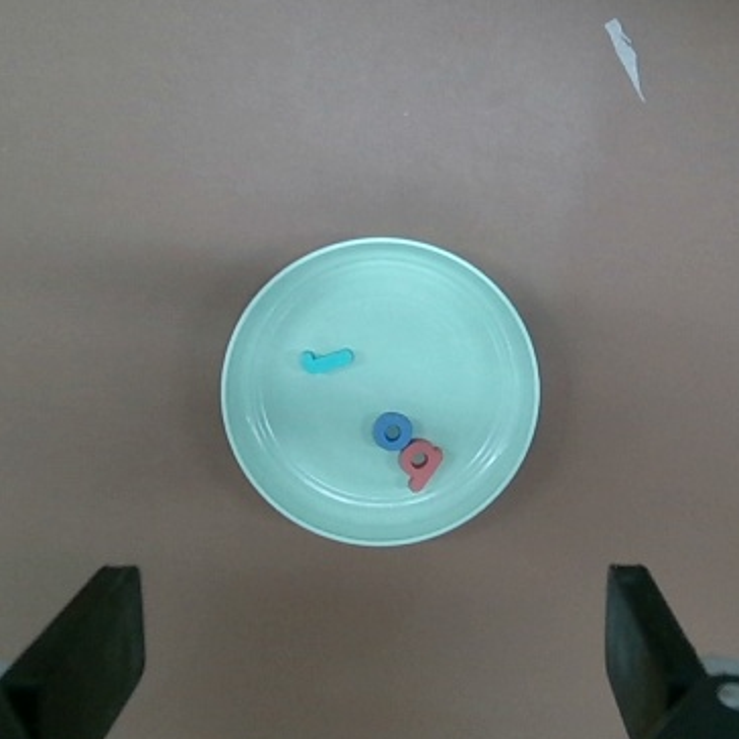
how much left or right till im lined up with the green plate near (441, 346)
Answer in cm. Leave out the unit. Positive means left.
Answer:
-1.9
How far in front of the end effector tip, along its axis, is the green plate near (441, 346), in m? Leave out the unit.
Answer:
0.347
